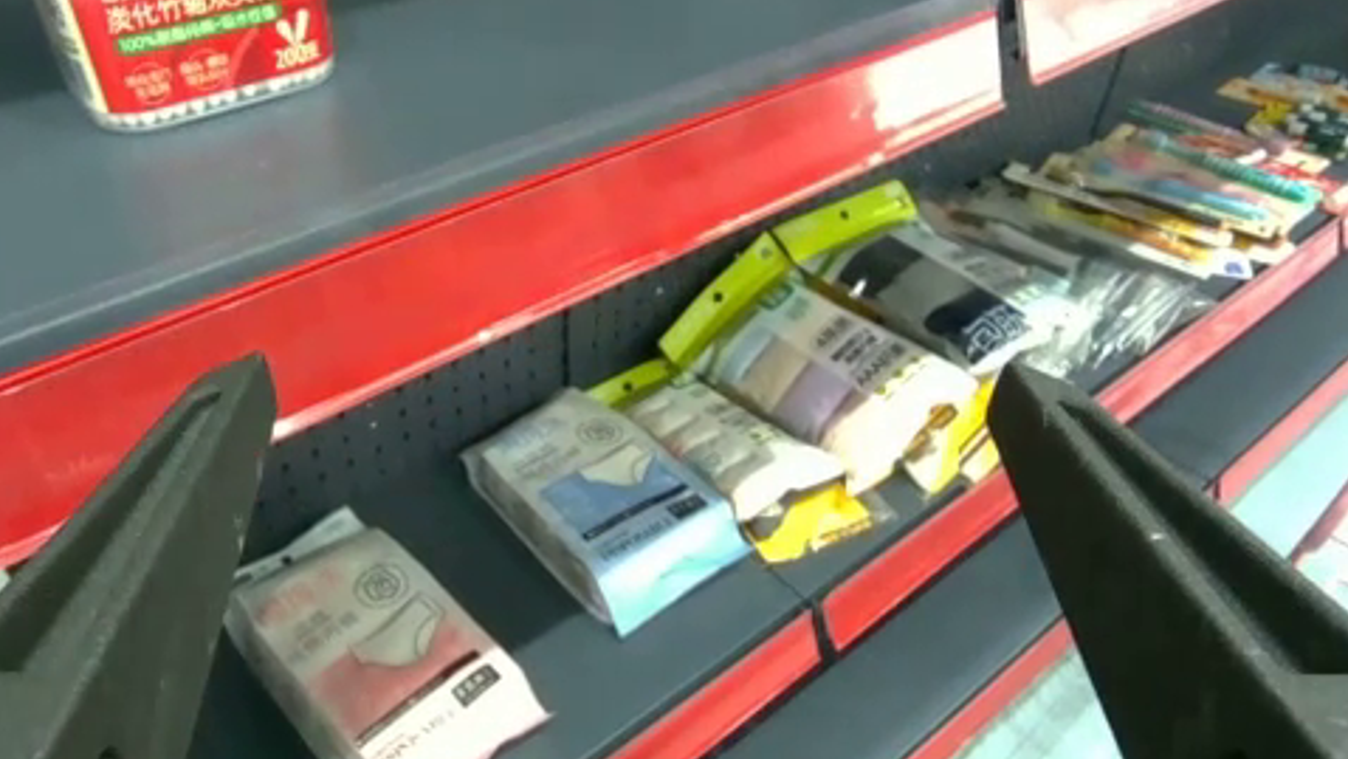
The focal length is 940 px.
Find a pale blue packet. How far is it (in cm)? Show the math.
Location: (616, 514)
Opposite edges: (544, 565), (662, 447)
Span in pixels = √((662 - 544)² + (565 - 447)²) = 167 px
Physical span ≈ 13.1 cm
Depth = focal length · physical span / span in pixels = 940 · 13.1 / 167 = 73.7 cm
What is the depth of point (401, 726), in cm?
57.4
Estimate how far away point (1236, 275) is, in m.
0.966
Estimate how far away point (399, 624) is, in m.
0.630
